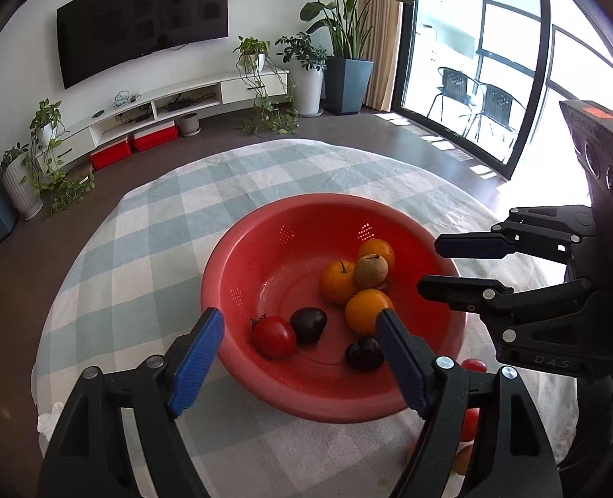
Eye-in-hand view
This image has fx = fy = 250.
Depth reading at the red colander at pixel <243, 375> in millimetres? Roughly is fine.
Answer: roughly 117 mm
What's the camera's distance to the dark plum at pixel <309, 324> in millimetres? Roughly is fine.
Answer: roughly 179 mm
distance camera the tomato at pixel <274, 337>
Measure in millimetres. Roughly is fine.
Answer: roughly 161 mm
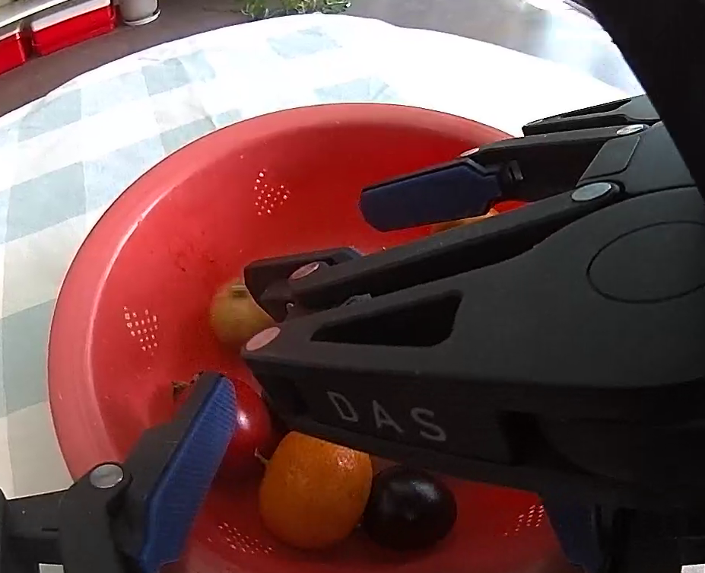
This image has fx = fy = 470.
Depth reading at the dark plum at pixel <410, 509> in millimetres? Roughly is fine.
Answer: roughly 119 mm
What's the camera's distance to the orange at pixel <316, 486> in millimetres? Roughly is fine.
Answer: roughly 114 mm
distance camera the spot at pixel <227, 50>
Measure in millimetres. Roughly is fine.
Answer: roughly 341 mm
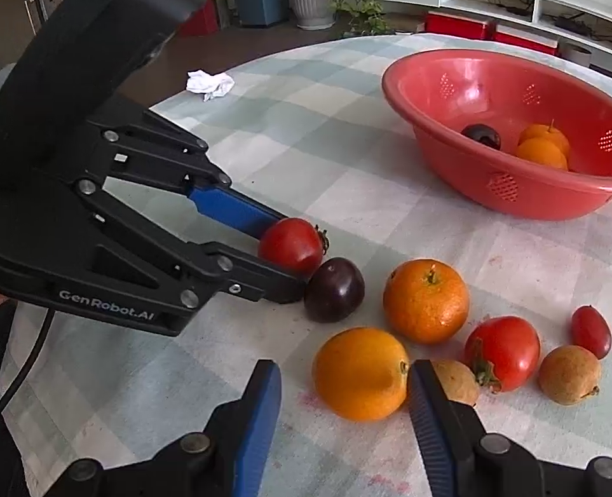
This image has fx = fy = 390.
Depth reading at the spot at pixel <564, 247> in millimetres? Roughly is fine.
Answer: roughly 192 mm
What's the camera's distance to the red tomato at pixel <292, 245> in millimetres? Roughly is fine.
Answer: roughly 185 mm
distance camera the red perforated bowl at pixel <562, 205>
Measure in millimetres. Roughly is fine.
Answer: roughly 175 mm
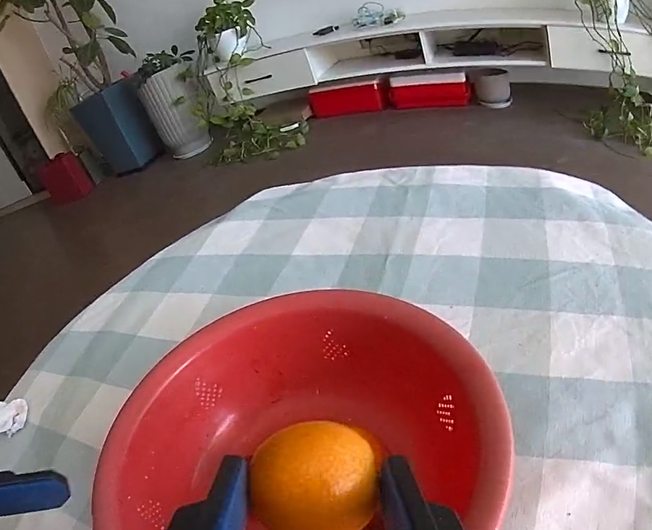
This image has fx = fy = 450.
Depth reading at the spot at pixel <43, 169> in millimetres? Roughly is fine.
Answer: roughly 2370 mm
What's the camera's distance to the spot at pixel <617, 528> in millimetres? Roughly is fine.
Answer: roughly 148 mm
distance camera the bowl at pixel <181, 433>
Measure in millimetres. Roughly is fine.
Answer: roughly 227 mm
